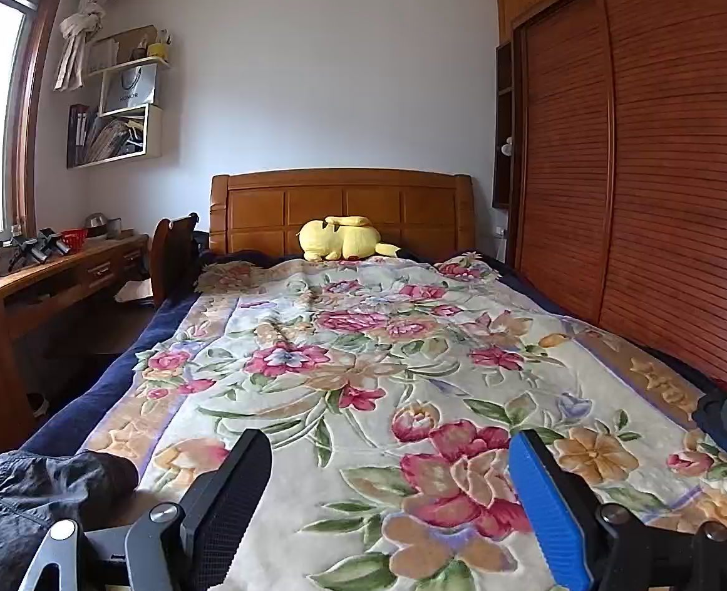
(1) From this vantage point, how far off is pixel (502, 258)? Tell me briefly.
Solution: Looks like 6.8 feet.
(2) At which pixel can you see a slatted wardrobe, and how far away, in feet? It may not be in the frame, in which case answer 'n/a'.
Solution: (650, 168), 2.8 feet
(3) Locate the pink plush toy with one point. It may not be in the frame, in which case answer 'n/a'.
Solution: n/a
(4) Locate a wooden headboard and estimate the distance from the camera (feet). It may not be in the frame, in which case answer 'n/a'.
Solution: (337, 205), 6.2 feet
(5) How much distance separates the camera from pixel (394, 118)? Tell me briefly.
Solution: 6.1 feet.
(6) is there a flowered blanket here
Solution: Yes
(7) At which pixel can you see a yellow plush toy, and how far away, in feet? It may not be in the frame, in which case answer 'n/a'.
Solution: (343, 237), 5.7 feet
